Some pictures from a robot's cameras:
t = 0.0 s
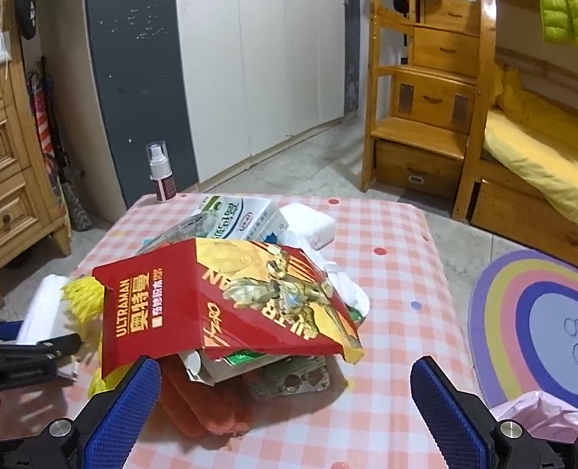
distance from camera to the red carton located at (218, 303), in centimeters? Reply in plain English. From the look of it, the red carton located at (218, 303) is 17.3 cm from the camera.
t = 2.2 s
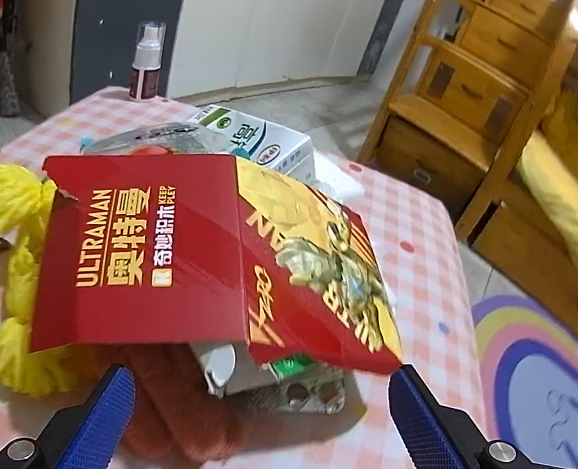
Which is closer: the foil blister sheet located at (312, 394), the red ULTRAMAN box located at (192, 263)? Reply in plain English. Between the foil blister sheet located at (312, 394) and the red ULTRAMAN box located at (192, 263), the one that comes first in depth is the red ULTRAMAN box.
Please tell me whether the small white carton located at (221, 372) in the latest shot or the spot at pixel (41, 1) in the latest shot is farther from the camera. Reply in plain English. As for the small white carton located at (221, 372) in the latest shot and the spot at pixel (41, 1) in the latest shot, the farther away is the spot at pixel (41, 1) in the latest shot.
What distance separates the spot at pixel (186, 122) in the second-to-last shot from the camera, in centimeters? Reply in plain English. The spot at pixel (186, 122) in the second-to-last shot sits 125.1 cm from the camera.
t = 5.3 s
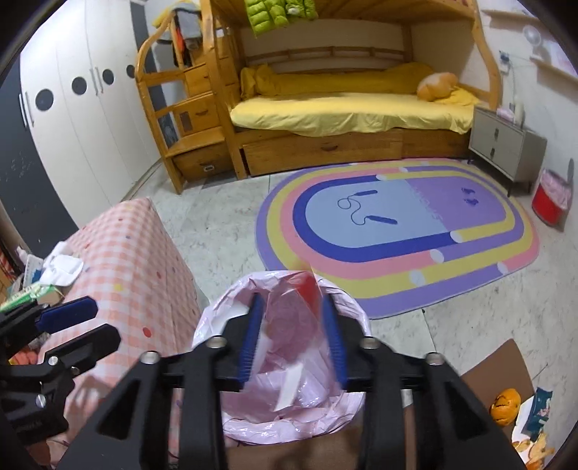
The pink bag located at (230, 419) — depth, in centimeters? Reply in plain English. The range from the camera to the pink bag located at (230, 419) is 21.1 cm.
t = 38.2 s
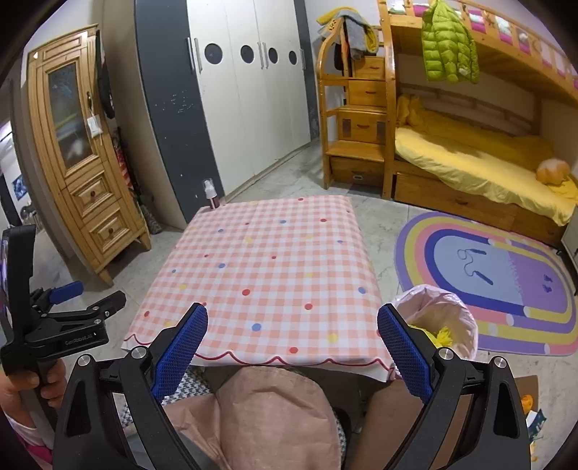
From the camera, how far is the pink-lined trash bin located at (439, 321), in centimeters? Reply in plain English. The pink-lined trash bin located at (439, 321) appears at a camera distance of 51.3 cm.
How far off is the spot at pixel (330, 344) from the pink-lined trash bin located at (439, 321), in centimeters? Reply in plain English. The 3D distance between the pink-lined trash bin located at (439, 321) and the spot at pixel (330, 344) comes to 43.7 cm.
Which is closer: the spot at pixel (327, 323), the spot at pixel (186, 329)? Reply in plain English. In the depth comparison of the spot at pixel (327, 323) and the spot at pixel (186, 329), the closer one is the spot at pixel (186, 329).
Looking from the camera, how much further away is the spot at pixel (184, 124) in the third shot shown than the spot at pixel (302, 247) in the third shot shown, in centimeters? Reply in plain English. From the camera, the spot at pixel (184, 124) in the third shot shown is more distant than the spot at pixel (302, 247) in the third shot shown by 48.2 cm.
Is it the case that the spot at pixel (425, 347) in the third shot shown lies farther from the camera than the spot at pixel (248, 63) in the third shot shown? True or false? False.
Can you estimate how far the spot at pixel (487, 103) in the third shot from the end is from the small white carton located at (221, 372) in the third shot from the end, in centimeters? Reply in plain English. Taking depth into account, the small white carton located at (221, 372) in the third shot from the end and the spot at pixel (487, 103) in the third shot from the end are 158.1 cm apart.
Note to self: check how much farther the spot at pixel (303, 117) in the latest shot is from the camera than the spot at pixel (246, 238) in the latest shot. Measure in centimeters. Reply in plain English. The distance from the camera to the spot at pixel (303, 117) in the latest shot exceeds that to the spot at pixel (246, 238) in the latest shot by 171.3 cm.
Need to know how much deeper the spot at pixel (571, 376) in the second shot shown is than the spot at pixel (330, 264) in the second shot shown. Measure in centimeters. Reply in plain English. Measured from the camera, the spot at pixel (571, 376) in the second shot shown sits behind the spot at pixel (330, 264) in the second shot shown by 77.2 cm.
